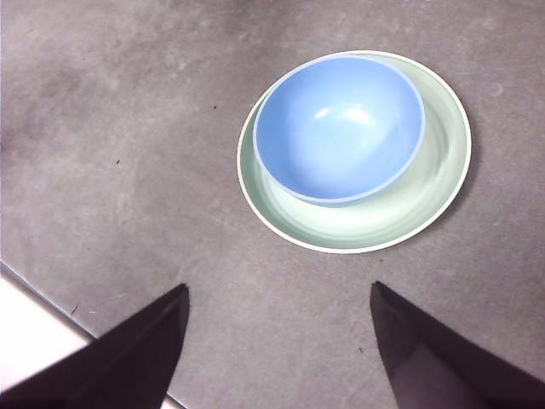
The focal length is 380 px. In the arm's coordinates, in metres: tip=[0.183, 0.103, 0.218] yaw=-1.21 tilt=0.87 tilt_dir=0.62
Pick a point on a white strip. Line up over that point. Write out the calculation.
White strip: pixel (25, 332)
Going straight down, the gripper lands at: (352, 354)
Offset right in the picture ≈ -0.305 m
Offset up in the picture ≈ 0.022 m
Picture right, in the arm's axes = (cos(yaw), sin(yaw)) = (cos(-1.21), sin(-1.21)) = (0.353, -0.936)
Picture up, in the arm's axes = (-sin(yaw), cos(yaw)) = (0.936, 0.353)
Move = offset right × picture right + offset up × picture up = -0.305 × (0.353, -0.936) + 0.022 × (0.936, 0.353) = (-0.087, 0.293) m
Target = tip + move = (0.183, 0.103) + (-0.087, 0.293) = (0.096, 0.396) m
Distance to move = √((-0.087)² + 0.293²) = 0.306 m
Lined up to begin with (within 0.02 m)? 0.306 ≥ 0.02, so no
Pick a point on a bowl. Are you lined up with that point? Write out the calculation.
Bowl: pixel (339, 128)
Going straight down, the gripper lands at: (352, 354)
Offset right in the picture ≈ 0.005 m (measured in the arm's xy plane; from this camera angle, the point appears left of the landing spot)
Offset up in the picture ≈ 0.202 m
Picture right, in the arm's axes = (cos(yaw), sin(yaw)) = (cos(-1.21), sin(-1.21)) = (0.353, -0.936)
Picture up, in the arm's axes = (-sin(yaw), cos(yaw)) = (0.936, 0.353)
Move = offset right × picture right + offset up × picture up = 0.005 × (0.353, -0.936) + 0.202 × (0.936, 0.353) = (0.191, 0.067) m
Target = tip + move = (0.183, 0.103) + (0.191, 0.067) = (0.374, 0.170) m
Distance to move = √(0.191² + 0.067²) = 0.202 m
Lined up (within 0.02 m)? 0.202 ≥ 0.02, so no
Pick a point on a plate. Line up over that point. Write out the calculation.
Plate: pixel (400, 213)
Going straight down, the gripper lands at: (352, 354)
Offset right in the picture ≈ 0.049 m
Offset up in the picture ≈ 0.109 m
Picture right, in the arm's axes = (cos(yaw), sin(yaw)) = (cos(-1.21), sin(-1.21)) = (0.353, -0.936)
Picture up, in the arm's axes = (-sin(yaw), cos(yaw)) = (0.936, 0.353)
Move = offset right × picture right + offset up × picture up = 0.049 × (0.353, -0.936) + 0.109 × (0.936, 0.353) = (0.119, -0.007) m
Target = tip + move = (0.183, 0.103) + (0.119, -0.007) = (0.302, 0.096) m
Distance to move = √(0.119² + (-0.007)²) = 0.119 m
Lined up to begin with (within 0.02 m)? 0.119 ≥ 0.02, so no
